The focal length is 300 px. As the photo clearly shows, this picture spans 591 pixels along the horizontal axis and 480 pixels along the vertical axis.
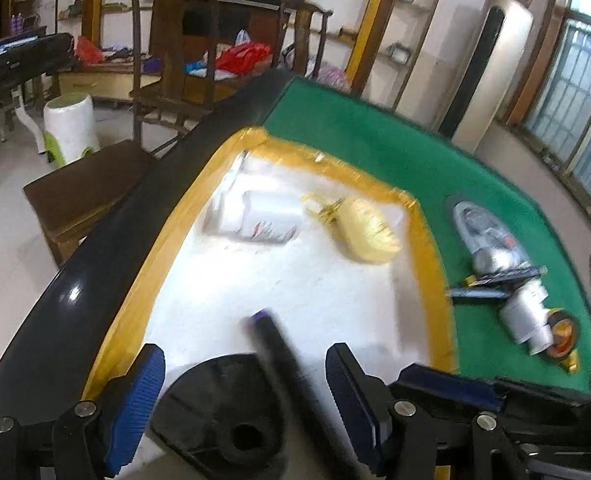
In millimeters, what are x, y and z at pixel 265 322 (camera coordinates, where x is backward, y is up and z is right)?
(-162, -45, -16)

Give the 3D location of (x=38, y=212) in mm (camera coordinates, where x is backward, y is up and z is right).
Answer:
(-467, 77, -532)

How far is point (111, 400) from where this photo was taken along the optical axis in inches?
2.58

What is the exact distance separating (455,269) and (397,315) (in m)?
0.119

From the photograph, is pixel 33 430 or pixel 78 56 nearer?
pixel 33 430

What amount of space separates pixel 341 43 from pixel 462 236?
1.944 metres

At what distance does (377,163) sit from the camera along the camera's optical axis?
15.18 inches

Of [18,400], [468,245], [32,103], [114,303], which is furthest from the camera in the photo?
[32,103]

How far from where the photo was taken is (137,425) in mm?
68

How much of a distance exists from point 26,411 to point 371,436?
158 mm

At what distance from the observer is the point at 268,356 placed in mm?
150

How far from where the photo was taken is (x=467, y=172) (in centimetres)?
54.5

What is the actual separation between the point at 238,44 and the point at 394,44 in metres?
1.039

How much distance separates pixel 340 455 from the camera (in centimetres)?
12.1

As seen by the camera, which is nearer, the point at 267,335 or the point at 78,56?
the point at 267,335

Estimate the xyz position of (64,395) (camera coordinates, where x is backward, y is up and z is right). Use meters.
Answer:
(-0.102, -0.075, -0.111)

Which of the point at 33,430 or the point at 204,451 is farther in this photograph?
the point at 204,451

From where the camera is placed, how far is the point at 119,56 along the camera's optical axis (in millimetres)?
1641

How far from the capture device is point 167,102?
3.109ft

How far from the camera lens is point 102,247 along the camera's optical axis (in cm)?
17.1

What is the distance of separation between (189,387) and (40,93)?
7.701 ft

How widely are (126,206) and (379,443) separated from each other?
22.0cm

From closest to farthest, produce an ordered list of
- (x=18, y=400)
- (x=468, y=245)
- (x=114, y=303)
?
1. (x=18, y=400)
2. (x=114, y=303)
3. (x=468, y=245)
